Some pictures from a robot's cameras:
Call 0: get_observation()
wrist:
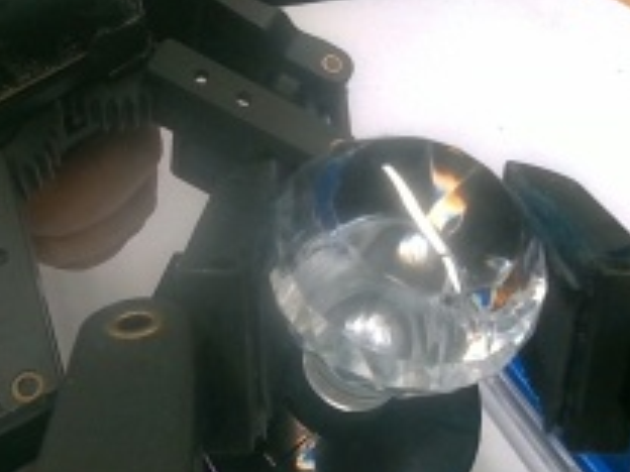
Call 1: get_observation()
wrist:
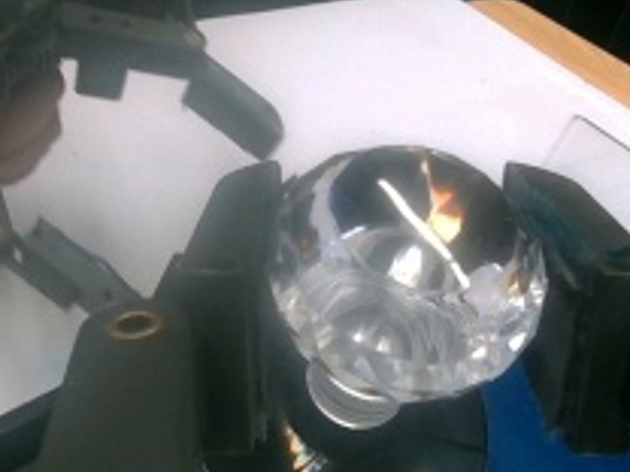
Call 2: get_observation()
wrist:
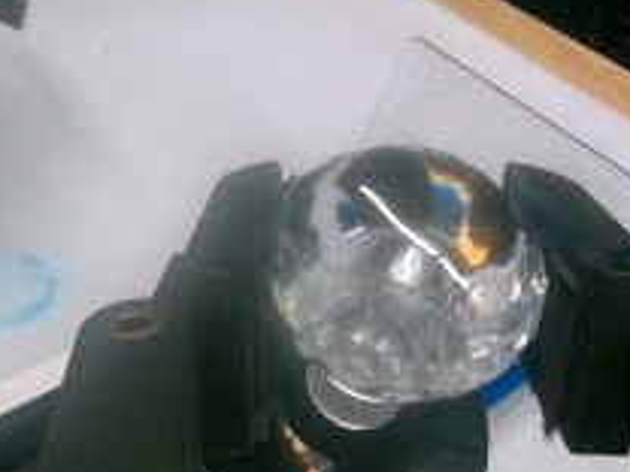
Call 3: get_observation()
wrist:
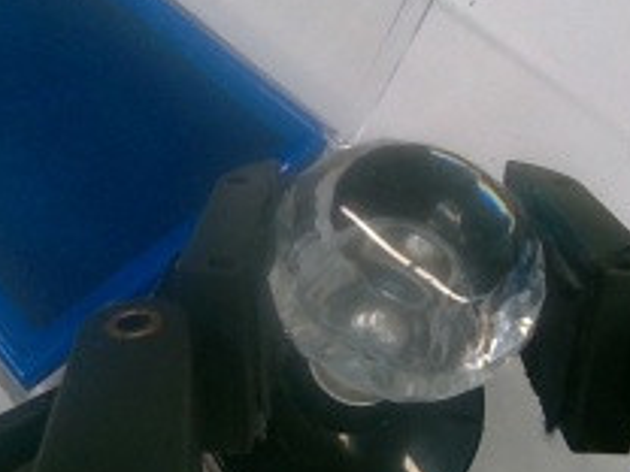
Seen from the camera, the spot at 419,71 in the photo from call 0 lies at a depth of 0.422 m.
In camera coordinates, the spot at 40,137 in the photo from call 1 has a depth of 0.262 m.
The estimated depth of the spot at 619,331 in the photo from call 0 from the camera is 0.075 m.
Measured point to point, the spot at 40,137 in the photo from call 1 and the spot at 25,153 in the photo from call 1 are 0.008 m apart.
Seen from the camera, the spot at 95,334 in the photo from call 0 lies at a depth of 0.067 m.
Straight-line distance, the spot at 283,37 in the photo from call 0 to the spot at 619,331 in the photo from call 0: 0.100 m.
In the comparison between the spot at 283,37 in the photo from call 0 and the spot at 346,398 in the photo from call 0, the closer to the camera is the spot at 346,398 in the photo from call 0.
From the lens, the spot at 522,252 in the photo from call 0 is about 0.080 m away.
